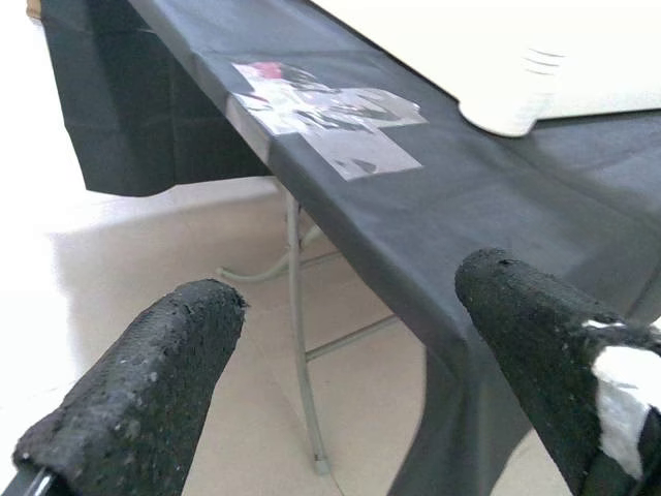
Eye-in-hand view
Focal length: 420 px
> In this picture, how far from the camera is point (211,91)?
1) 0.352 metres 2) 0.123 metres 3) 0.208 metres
1
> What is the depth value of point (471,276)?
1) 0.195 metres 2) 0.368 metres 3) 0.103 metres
3
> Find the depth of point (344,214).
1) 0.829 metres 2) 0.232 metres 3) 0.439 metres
2
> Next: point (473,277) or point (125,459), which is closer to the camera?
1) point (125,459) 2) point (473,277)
1
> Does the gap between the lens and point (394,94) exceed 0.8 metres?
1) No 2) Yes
1
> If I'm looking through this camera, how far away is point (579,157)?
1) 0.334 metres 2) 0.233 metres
1
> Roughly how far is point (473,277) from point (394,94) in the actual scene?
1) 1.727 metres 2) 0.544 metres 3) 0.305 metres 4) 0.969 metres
3
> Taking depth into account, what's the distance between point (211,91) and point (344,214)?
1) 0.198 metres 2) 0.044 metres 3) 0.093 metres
1
